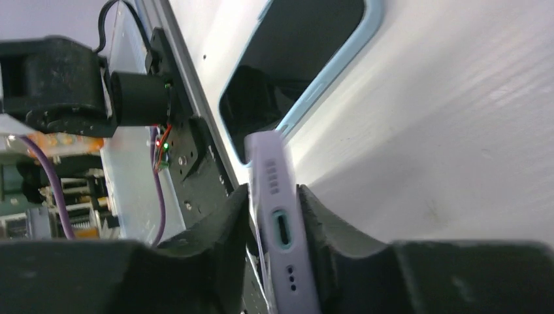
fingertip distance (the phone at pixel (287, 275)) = 2.4 inches
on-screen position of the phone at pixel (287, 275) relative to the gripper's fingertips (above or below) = below
